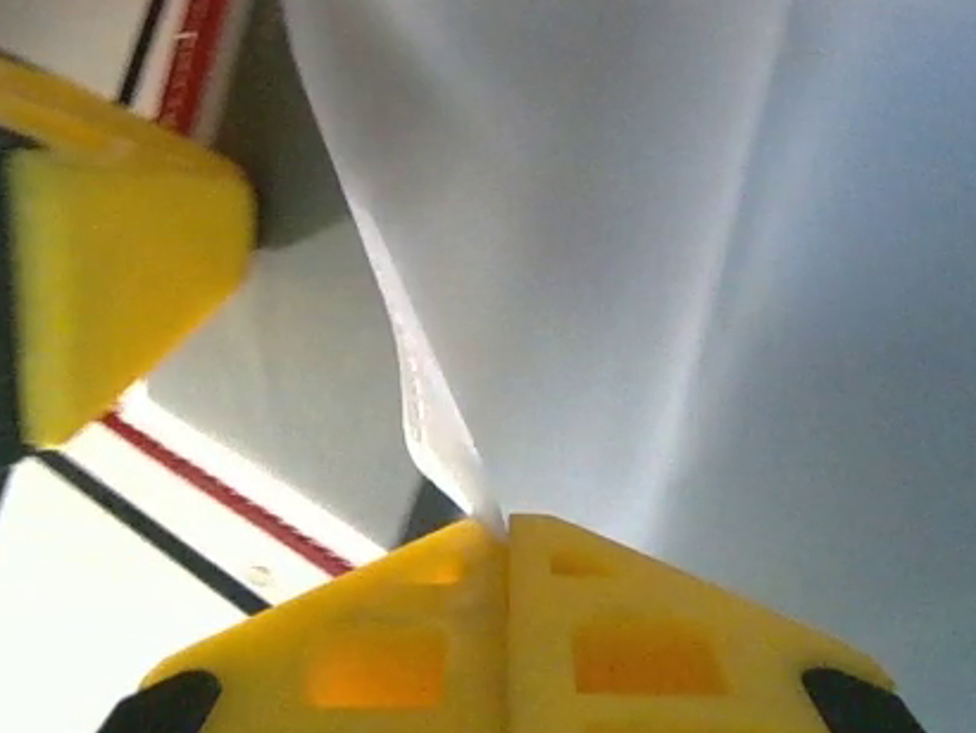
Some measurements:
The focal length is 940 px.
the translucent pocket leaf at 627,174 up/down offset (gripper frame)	2.7 centimetres up
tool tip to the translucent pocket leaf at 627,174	4.9 centimetres
